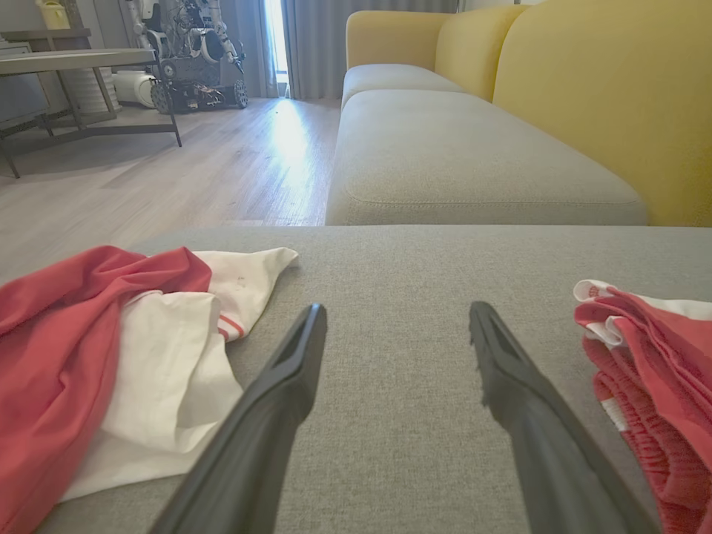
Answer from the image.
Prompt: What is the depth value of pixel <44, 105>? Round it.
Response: 2.2 m

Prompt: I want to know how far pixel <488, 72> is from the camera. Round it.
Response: 1.5 m

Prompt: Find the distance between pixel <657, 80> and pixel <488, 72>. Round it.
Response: 1.0 m

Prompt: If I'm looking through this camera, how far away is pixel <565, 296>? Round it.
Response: 0.3 m

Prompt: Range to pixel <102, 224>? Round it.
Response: 1.3 m

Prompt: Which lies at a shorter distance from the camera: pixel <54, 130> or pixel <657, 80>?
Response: Pixel <657, 80>

